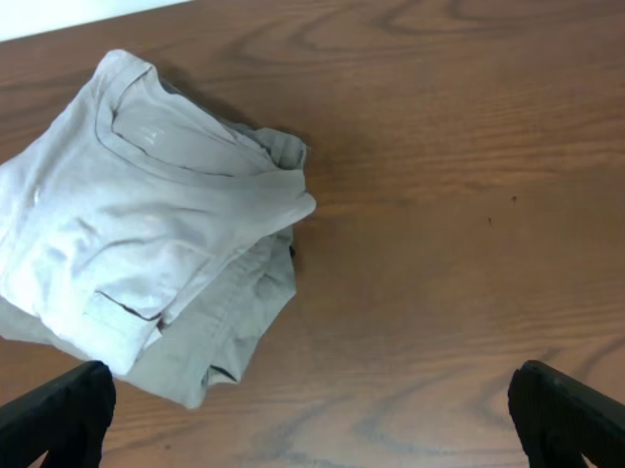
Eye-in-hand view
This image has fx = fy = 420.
1. Please tell me the depth of pixel (30, 189) as seen from the camera. A rough figure will do.
12 inches
2. Compared with pixel (59, 199), is pixel (487, 402) closer to the camera? Reply YES or NO.
NO
3. Tell me how far into the scene pixel (292, 107) sits, measured from the camera. A rough figure will do.
20 inches
4. I need the actual distance from pixel (156, 40) to pixel (59, 199), not the on-screen one. A rough figure will do.
13 inches
